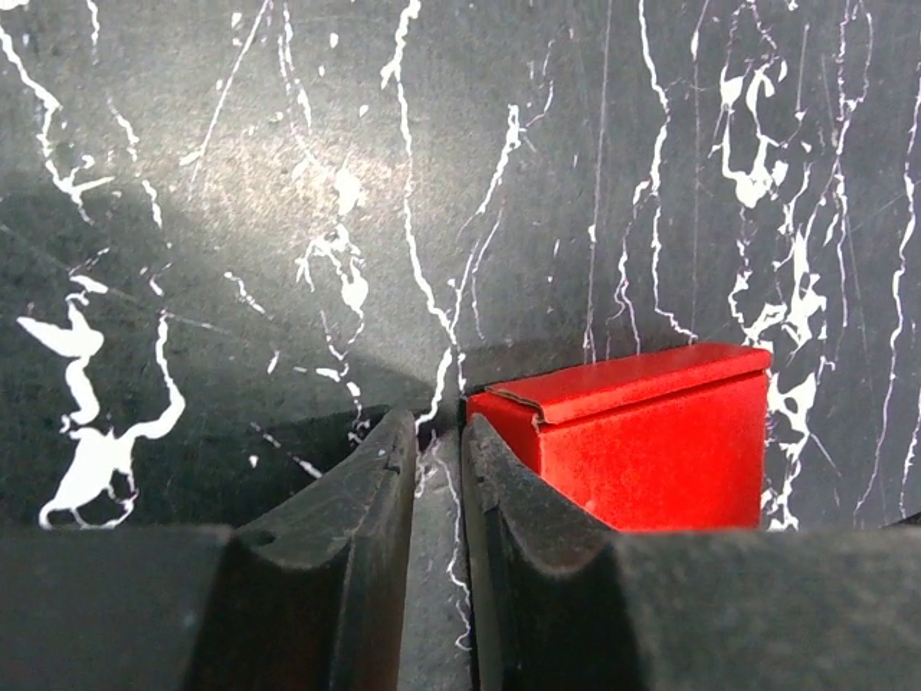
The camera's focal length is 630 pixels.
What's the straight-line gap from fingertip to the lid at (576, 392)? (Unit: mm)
34 millimetres

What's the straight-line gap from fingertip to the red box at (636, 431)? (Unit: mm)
49 millimetres

